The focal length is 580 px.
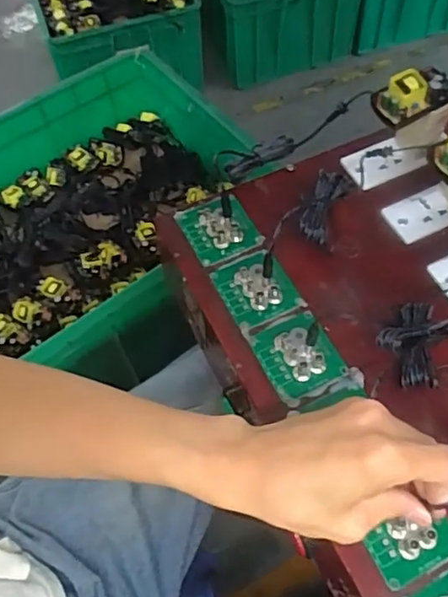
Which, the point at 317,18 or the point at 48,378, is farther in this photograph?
the point at 317,18

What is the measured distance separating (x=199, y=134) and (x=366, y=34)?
1.020m

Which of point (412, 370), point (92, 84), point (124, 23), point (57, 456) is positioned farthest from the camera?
point (124, 23)

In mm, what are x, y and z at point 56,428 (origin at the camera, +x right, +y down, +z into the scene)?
(-104, 82, 375)

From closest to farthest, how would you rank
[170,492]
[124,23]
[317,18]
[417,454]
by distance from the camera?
[417,454]
[170,492]
[124,23]
[317,18]

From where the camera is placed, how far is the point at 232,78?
1.839 meters

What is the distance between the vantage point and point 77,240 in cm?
91.1

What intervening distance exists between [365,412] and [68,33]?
1461mm

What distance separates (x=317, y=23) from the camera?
165.6cm

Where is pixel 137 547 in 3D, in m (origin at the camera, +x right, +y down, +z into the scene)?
(-0.085, 0.250, 0.596)

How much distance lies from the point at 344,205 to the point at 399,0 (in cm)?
142.8

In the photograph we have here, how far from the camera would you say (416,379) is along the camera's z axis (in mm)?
453

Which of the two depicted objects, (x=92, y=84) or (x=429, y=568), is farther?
(x=92, y=84)

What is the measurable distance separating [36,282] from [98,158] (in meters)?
0.289

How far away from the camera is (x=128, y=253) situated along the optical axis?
0.883 meters

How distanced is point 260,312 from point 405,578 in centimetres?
23.0

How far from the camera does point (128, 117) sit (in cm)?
104.2

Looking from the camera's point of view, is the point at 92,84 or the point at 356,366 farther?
the point at 92,84

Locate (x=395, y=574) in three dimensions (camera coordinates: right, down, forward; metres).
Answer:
(0.118, 0.190, 0.397)

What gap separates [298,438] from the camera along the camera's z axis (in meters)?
0.354

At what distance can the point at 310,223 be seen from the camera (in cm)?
49.8

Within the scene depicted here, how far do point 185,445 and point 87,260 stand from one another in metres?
0.556

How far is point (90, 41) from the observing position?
1.495 m
